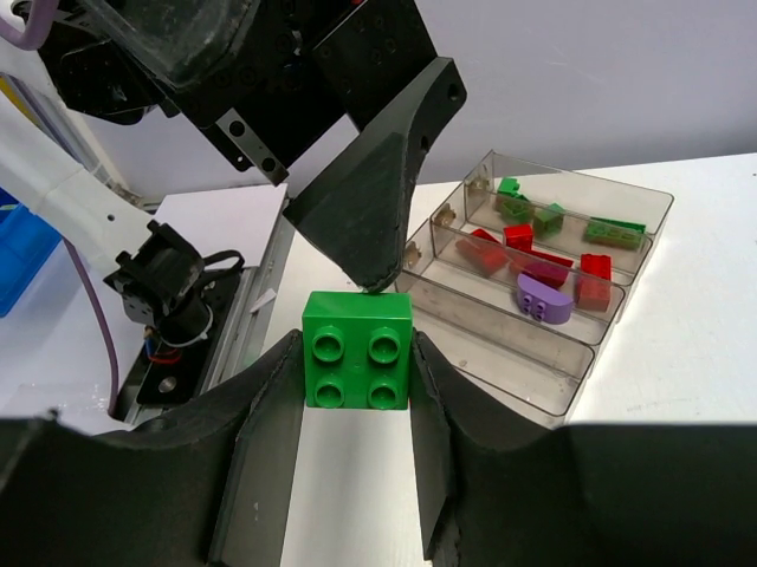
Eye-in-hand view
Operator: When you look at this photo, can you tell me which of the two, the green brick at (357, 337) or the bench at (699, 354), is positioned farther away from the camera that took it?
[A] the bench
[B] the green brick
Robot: A
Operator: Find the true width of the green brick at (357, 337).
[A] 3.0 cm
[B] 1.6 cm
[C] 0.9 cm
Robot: A
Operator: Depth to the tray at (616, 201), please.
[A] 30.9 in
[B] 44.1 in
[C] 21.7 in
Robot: C
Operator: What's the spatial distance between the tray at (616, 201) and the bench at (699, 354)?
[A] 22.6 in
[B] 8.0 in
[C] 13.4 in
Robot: B
